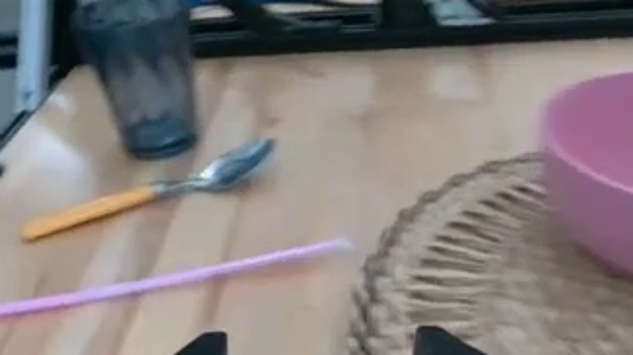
depth of the point at (259, 291)
Reply in plain English.
The camera is separated from the point at (259, 291) by 37 centimetres.
From the camera's point of view, which is nearer: the point at (142, 202) or the point at (470, 245)? Reply in plain English.
Looking at the point at (142, 202) and the point at (470, 245), what sits nearer the lens is the point at (470, 245).
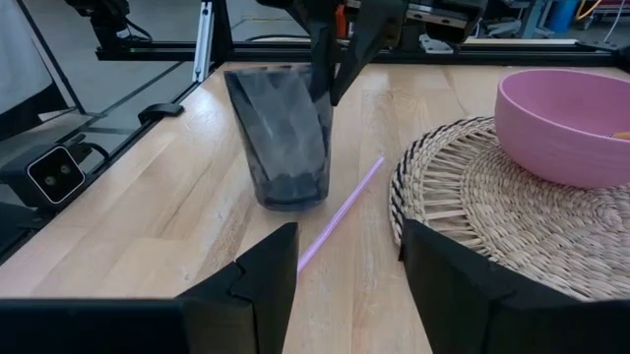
depth of the pink straw seen at (344, 207)
Reply in plain English.
The camera is separated from the pink straw seen at (344, 207) by 29 centimetres.
From the camera's point of view, which is nearer: the point at (94, 106) or the point at (425, 58)? Reply in plain English.
Looking at the point at (94, 106) and the point at (425, 58), what sits nearer the lens is the point at (425, 58).
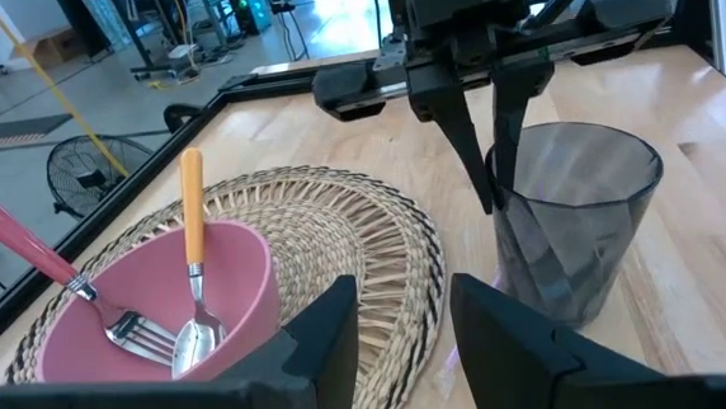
depth of the pink handle seen at (31, 255)
Reply in plain English.
The camera is separated from the pink handle seen at (31, 255) by 27 centimetres.
From the camera's point of view, which is nearer: the point at (312, 41) or the orange handle seen at (192, 225)? Reply in plain English.
Looking at the point at (312, 41) and the orange handle seen at (192, 225), what sits nearer the lens is the orange handle seen at (192, 225).
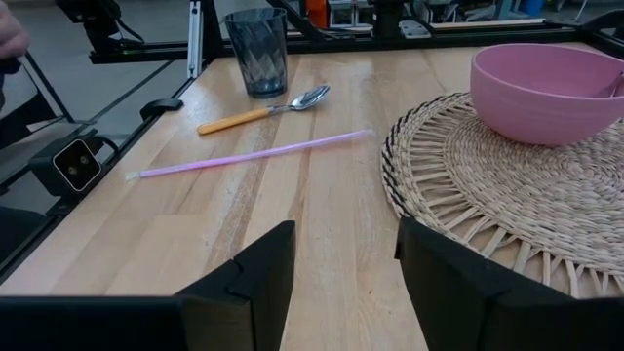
depth of the orange handle seen at (263, 111)
Reply in plain English.
The camera is separated from the orange handle seen at (263, 111) by 44 centimetres.
From the camera's point of view, which is nearer: the dark ribbed cup seen at (255, 39) or the thin pink straw seen at (253, 154)? Reply in plain English.
Looking at the dark ribbed cup seen at (255, 39) and the thin pink straw seen at (253, 154), what sits nearer the lens is the thin pink straw.
